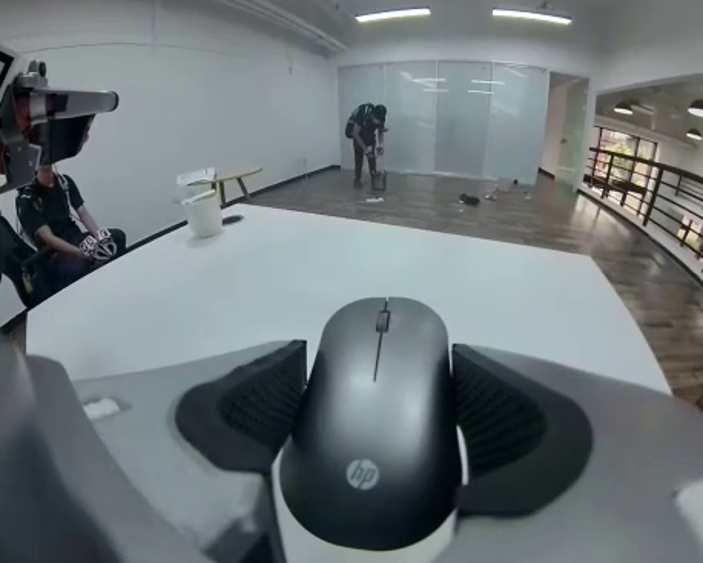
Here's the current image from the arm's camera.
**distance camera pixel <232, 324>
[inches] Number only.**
9.6

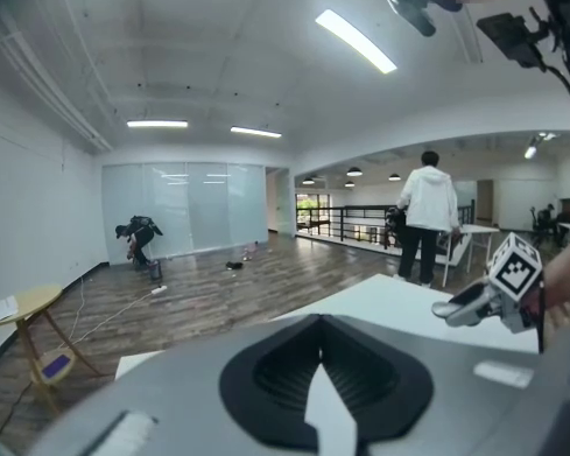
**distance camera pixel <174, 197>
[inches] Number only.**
146.9

